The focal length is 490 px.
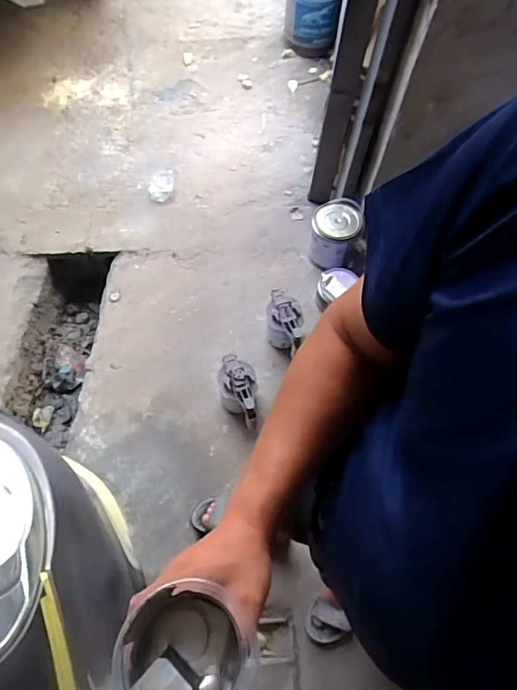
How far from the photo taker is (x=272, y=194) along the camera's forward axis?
6.112ft

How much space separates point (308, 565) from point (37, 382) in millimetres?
1038

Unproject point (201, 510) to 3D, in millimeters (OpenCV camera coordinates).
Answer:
(-146, 428, 1264)

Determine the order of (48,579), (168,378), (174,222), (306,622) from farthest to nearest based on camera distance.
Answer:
(174,222), (168,378), (306,622), (48,579)

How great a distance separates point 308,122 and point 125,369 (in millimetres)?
1541

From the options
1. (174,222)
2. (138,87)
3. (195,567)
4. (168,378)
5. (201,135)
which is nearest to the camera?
(195,567)

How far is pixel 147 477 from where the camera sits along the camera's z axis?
1.327 m

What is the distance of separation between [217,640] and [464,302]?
282 mm

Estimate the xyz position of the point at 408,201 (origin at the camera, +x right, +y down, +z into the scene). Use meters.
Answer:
(0.109, -0.104, 0.354)

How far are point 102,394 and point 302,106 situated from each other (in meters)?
1.737

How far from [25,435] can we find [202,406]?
0.746m

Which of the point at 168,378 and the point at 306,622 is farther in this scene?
the point at 168,378

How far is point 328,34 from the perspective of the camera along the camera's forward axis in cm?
245.3

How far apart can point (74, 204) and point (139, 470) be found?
0.979m

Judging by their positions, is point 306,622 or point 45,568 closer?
point 45,568

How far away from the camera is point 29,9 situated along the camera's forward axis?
1.966 m

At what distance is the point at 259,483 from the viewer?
419 mm

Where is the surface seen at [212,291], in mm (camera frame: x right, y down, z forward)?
(-151, -175, 1599)

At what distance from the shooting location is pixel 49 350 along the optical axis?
1679 mm

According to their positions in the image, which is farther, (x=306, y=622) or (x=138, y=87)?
(x=138, y=87)

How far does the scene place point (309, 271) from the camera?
167.1 cm

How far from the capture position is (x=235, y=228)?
5.784ft

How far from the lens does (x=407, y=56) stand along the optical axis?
3.882 ft
